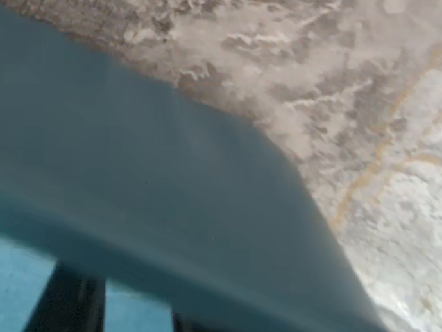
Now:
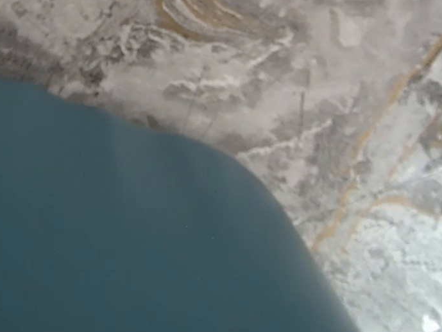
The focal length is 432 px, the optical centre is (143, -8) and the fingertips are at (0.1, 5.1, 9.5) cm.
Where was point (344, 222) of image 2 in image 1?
[378, 174]
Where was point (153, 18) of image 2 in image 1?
out of view
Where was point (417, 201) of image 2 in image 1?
out of view
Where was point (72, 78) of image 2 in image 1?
[145, 26]
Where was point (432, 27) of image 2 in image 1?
out of view
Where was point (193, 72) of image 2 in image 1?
[249, 27]
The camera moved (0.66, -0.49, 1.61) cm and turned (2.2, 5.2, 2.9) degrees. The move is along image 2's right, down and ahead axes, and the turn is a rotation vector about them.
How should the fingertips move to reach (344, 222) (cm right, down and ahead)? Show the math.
Match in image 1: (378, 174)
Lens distortion: small
Without the rotation = (378, 174) rotated by (-2.2, -5.2, -2.9) degrees = (342, 174)
Disparity in y = 174 - 222 = -48 px
Pixels from centre = 174 - (-8) = 182 px
Depth = (focal length * move down - pixels from centre * move ahead) / disparity = (432 * (-0.49) - 182 * 1.61) / (-48) = (-211.68 - 293.02) / (-48) = -504.7 / (-48) = 10.5 cm
Right of the camera: about 4.9 cm
Down from the camera: about 5.2 cm
From the fingertips = (right, down, depth) - fingertips = (4.9, 5.2, 10.5) - (0.1, 5.1, 9.5) = (4.8, 0.1, 1.0) cm
Between the fingers? maybe
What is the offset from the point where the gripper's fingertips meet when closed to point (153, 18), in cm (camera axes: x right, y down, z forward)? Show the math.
Match in image 1: out of view, so can't triangulate
Depth: about 9.2 cm
Right of the camera = (x - centre x) * depth / focal length = (153 - 143) * 9.2 / 432 = 0.2 cm
Down from the camera = (y - centre y) * depth / focal length = (18 - (-8)) * 9.2 / 432 = 0.6 cm
From the fingertips = (right, down, depth) - fingertips = (0.2, 0.6, 9.2) - (0.1, 5.1, 9.5) = (0.1, -4.5, -0.3) cm
Between the fingers? no
